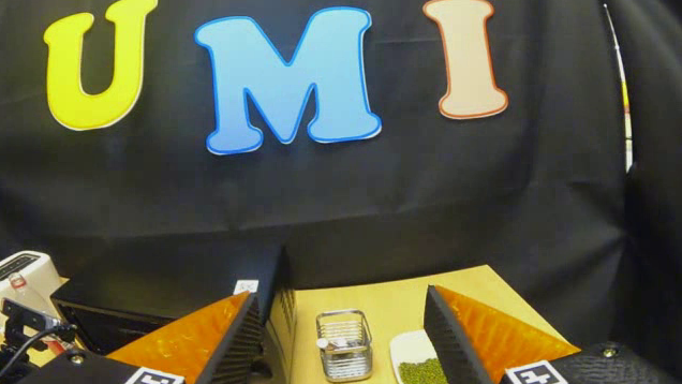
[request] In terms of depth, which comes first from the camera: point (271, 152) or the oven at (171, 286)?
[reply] the oven at (171, 286)
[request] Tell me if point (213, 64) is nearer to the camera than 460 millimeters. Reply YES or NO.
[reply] NO
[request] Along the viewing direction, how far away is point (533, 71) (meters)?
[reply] 0.626 meters
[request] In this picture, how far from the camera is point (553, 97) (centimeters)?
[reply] 62.7 centimeters
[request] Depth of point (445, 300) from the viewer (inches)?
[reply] 5.1 inches
